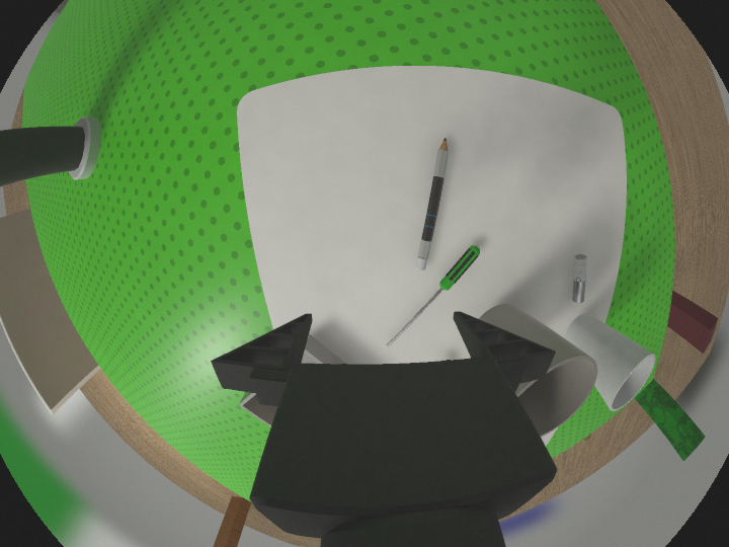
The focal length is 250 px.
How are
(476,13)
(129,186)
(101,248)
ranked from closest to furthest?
(476,13) < (129,186) < (101,248)

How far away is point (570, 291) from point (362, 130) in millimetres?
259

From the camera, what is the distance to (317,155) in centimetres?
18.0

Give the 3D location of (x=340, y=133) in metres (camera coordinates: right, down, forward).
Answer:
(-0.018, -0.108, 0.174)

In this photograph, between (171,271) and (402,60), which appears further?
(171,271)

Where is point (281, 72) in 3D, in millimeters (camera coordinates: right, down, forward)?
(-69, -168, 156)

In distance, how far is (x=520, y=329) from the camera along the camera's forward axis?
164 millimetres

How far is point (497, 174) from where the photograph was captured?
0.178m

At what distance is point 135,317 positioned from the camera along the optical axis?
0.811 feet

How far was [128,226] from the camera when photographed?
0.204m

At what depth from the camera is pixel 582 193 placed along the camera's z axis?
0.174 meters

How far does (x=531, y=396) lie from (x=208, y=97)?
0.400 metres

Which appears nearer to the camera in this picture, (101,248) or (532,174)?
(532,174)

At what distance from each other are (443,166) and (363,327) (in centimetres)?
15.3

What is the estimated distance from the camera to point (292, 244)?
20.5cm

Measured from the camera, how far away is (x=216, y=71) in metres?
0.152

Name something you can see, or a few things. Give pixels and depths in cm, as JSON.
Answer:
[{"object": "cup", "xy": [558, 384], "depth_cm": 15.8}, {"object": "pencil", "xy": [432, 206], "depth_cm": 18.2}, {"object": "screwdriver", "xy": [447, 283], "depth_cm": 20.0}, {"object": "battery", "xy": [579, 278], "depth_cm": 19.0}]

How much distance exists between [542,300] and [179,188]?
377 mm
